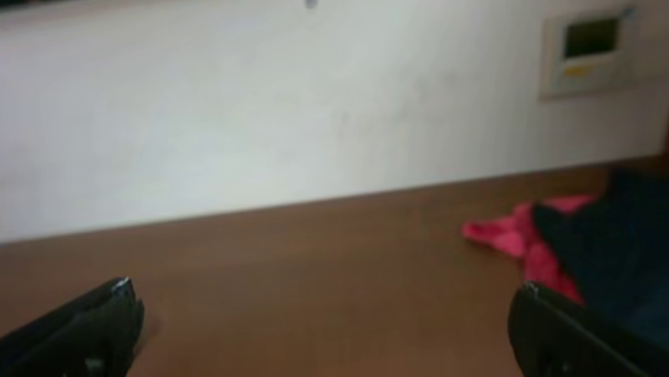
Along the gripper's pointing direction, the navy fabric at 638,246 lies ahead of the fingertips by 25.9 centimeters.
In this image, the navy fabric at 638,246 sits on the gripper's right.
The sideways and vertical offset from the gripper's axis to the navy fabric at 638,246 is 31.7 centimeters right and 18.5 centimeters down.
